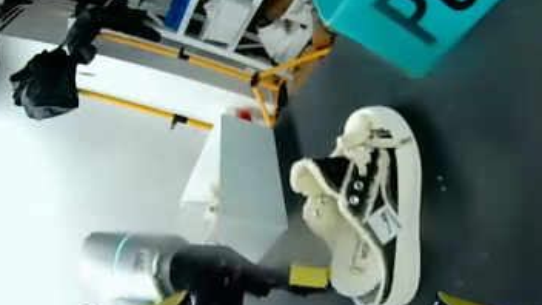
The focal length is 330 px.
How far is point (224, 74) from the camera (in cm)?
238.2
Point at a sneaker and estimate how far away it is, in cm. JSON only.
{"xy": [362, 191], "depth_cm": 34.9}
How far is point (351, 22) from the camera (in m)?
0.33
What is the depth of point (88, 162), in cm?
169.6
